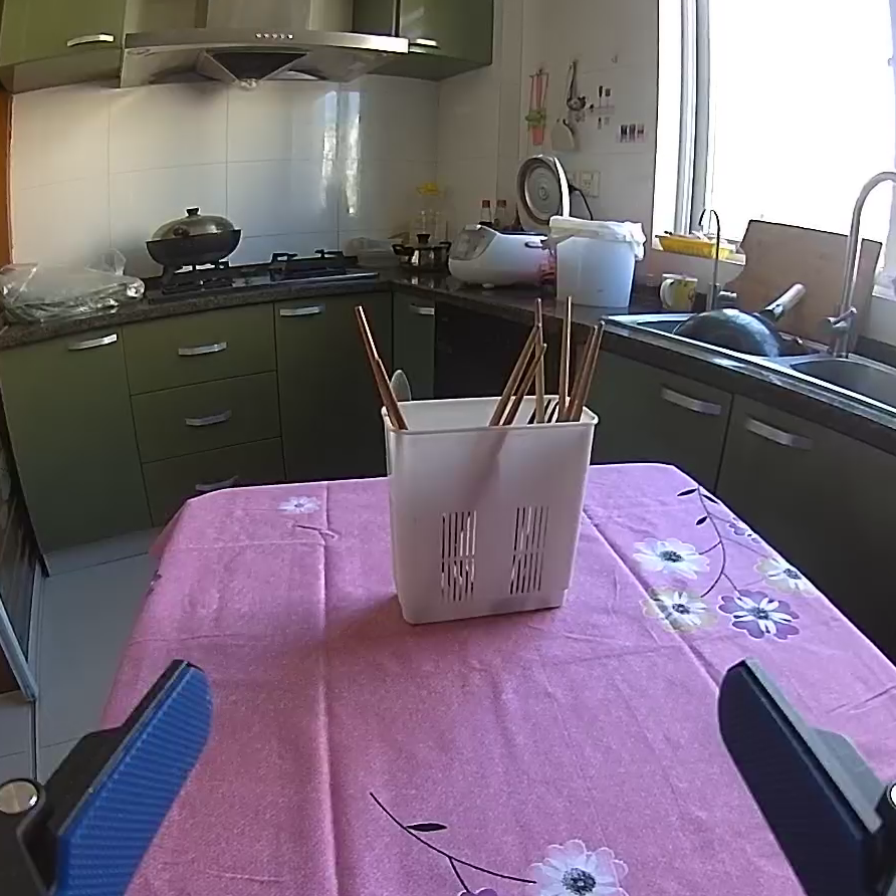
The silver hood sits toward which compass direction, west or east, if this photo was taken with the camera level and looking north? West.
Would you need to add to the silver hood's x-coordinate to reach the centre's x? Yes.
